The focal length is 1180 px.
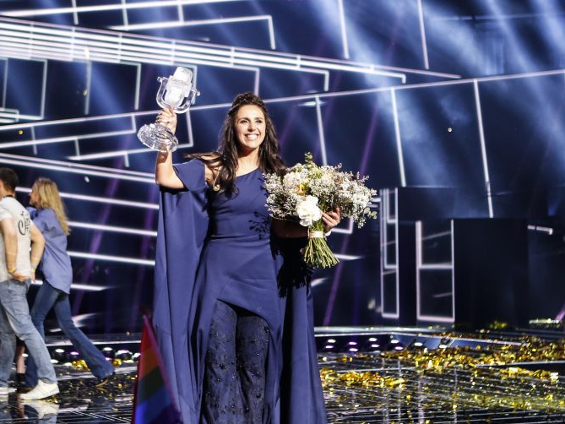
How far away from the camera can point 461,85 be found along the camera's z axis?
1611 cm

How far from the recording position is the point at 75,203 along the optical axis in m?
13.8

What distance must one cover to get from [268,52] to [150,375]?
11.5 m

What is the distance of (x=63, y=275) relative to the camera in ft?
30.0

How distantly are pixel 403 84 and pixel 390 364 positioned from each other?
549 cm

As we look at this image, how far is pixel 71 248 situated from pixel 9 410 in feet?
19.9

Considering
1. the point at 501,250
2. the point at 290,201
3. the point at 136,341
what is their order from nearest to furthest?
the point at 290,201, the point at 136,341, the point at 501,250

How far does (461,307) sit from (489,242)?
920 millimetres

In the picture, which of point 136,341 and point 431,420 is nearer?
point 431,420

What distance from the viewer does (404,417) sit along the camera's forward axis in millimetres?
7573

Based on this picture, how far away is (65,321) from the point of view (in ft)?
30.6

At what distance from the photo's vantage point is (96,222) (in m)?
13.9

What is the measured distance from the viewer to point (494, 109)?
1636cm

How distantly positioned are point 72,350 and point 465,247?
5727 millimetres

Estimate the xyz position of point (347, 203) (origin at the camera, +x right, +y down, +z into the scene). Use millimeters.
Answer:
(276, -34, 5035)

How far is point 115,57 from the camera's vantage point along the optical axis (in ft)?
45.8

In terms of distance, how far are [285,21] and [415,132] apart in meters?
2.36

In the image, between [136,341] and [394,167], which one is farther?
[394,167]

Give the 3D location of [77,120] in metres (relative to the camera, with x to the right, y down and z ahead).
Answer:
(-2.38, -1.06, 13.70)

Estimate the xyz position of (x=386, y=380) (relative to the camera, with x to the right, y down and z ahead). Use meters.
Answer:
(0.87, 1.41, 9.84)

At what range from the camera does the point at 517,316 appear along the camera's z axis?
50.8 ft

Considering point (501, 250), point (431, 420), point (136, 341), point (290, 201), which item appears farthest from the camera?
point (501, 250)

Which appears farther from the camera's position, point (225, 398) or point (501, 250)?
point (501, 250)
